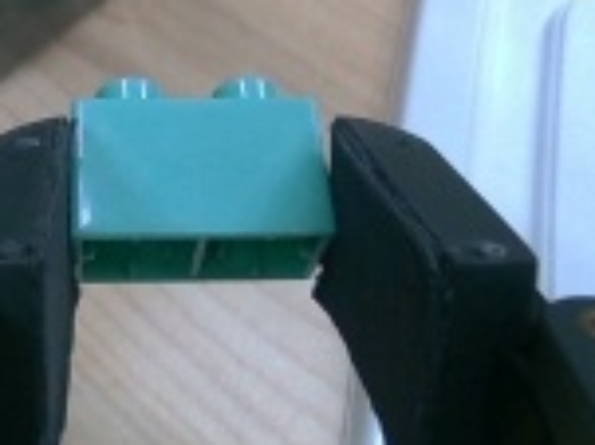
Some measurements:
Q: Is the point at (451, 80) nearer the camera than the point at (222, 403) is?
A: no
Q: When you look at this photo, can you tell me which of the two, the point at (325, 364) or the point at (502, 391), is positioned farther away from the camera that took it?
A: the point at (325, 364)
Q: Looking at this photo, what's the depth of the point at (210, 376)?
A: 19.3 cm
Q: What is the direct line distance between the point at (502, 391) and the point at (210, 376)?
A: 12.0 cm
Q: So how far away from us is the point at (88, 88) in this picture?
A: 22.3 cm
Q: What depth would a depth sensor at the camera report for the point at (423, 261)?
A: 7.8 cm
